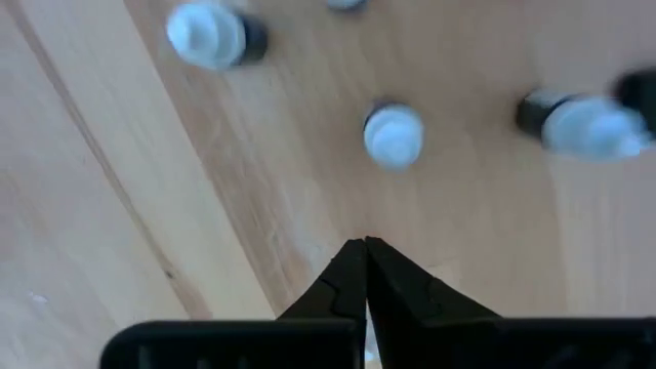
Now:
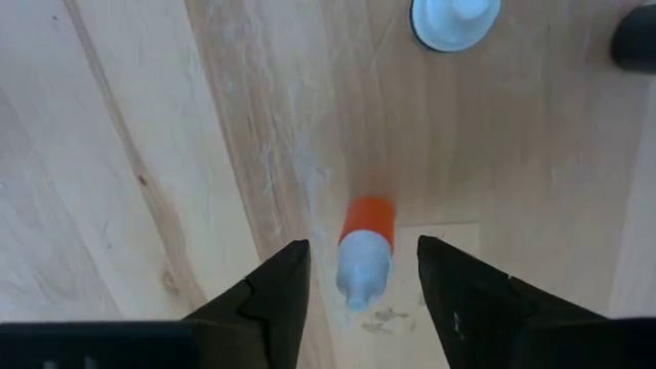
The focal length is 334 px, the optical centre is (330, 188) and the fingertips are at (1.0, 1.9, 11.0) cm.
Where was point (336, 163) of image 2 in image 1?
[330, 238]
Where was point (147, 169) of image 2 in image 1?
[172, 265]
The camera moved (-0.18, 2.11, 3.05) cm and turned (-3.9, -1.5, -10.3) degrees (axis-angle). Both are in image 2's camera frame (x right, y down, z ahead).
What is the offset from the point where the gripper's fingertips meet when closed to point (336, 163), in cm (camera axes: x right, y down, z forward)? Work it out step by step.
Same point in image 1: (330, 238)
Lens distortion: small
Corrected for the turn = (330, 238) rotated by (3.9, 1.5, 10.3) degrees = (332, 215)
Shift in y = 215 − 163 = 52 px
Pixels from centre = 215 − 188 = 27 px
Depth = (focal length × move down − pixels from centre × move ahead) / shift = (334 × 2.11 − 27 × 3.05) / 52 = (704.74 − 82.35) / 52 = 622.39 / 52 = 12.0 cm
Right of the camera = (x − centre x) × depth / focal length = (336 − 330) × 12.0 / 334 = 0.2 cm
Down from the camera = (y − centre y) × depth / focal length = (163 − 188) × 12.0 / 334 = -0.9 cm
From the fingertips = (right, down, depth) − fingertips = (0.2, -0.9, 12.0) − (1.0, 1.9, 11.0) = (-0.8, -2.8, 1.0) cm
Between the fingers? no
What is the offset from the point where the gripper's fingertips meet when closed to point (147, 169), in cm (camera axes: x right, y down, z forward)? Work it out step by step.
Same point in image 1: (172, 265)
Lens distortion: small
Corrected for the turn = (172, 265) rotated by (3.9, 1.5, 10.3) degrees = (175, 213)
Shift in y = 213 − 169 = 44 px
Pixels from centre = 213 − 188 = 25 px
Depth = (focal length × move down − pixels from centre × move ahead) / shift = (334 × 2.11 − 25 × 3.05) / 44 = (704.74 − 76.25) / 44 = 628.49 / 44 = 14.3 cm
Right of the camera ≈ -8.0 cm
Down from the camera ≈ -0.8 cm
From the fingertips = (right, down, depth) − fingertips = (-8.0, -0.8, 14.3) − (1.0, 1.9, 11.0) = (-9.0, -2.7, 3.3) cm
Between the fingers? no
